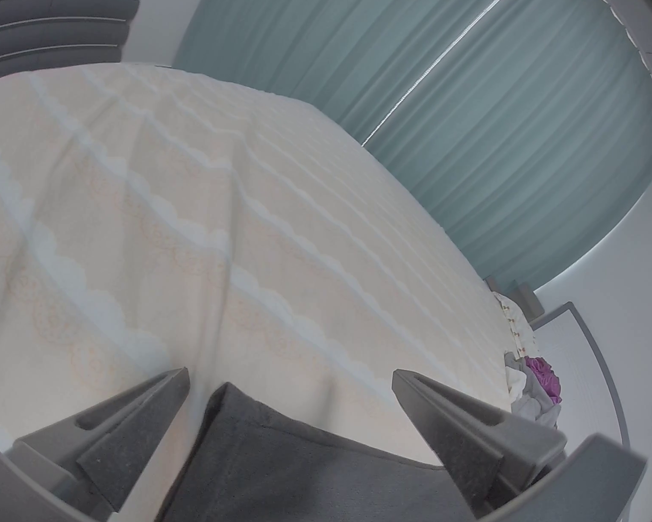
From the viewpoint of this photo, pixel <395, 141> is 123.8 cm away.
Pixel <199, 196> and pixel <317, 94> sit about 145.7 cm from each other.
The distance separating pixel <145, 255> and pixel <395, 141> is roughly 144.5 cm.
The direct distance between pixel <250, 303> and pixel <358, 290> works out to 11.7 cm.
Measured from the camera, the farther of pixel <145, 255> and pixel <358, 290> is pixel <358, 290>.
Checking pixel <199, 196> against pixel <317, 94>, the farther from the camera turns out to be pixel <317, 94>.
Looking through the camera, pixel <164, 132> is about 16.4 cm away.
The picture puts pixel <250, 303> at a depth of 12.8 cm.
